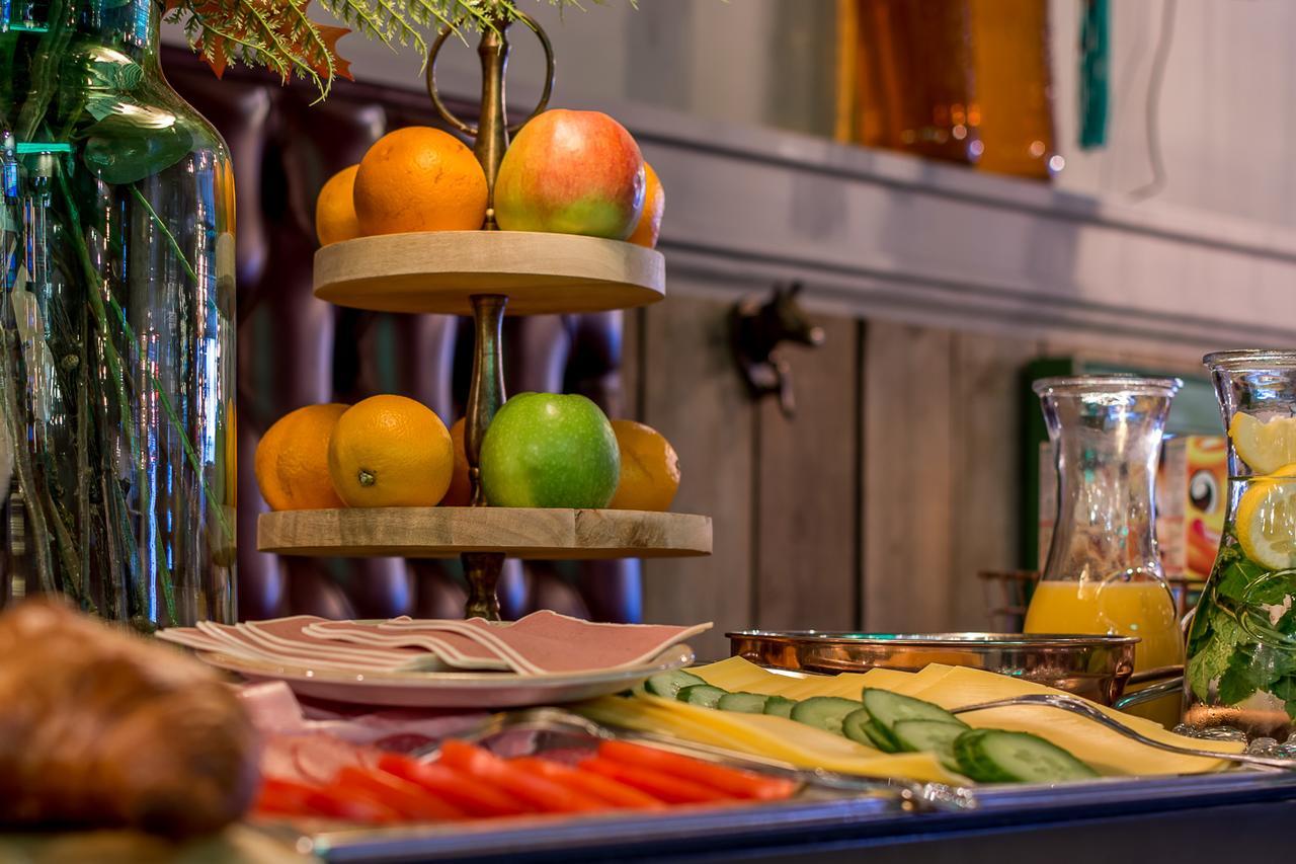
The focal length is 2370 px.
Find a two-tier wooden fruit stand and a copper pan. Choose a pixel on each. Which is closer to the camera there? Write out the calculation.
Two-tier wooden fruit stand: at (485, 294), depth: about 162.8 cm
Copper pan: at (971, 650), depth: about 140.5 cm
Compare the depths: 140.5 < 162.8
Closer: copper pan
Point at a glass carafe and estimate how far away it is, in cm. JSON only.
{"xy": [1109, 521], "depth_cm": 160.2}
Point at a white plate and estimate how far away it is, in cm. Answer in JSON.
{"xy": [452, 684], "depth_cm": 111.5}
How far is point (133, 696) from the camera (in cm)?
91.1
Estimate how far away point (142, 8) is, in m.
1.421
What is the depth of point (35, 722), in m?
0.914
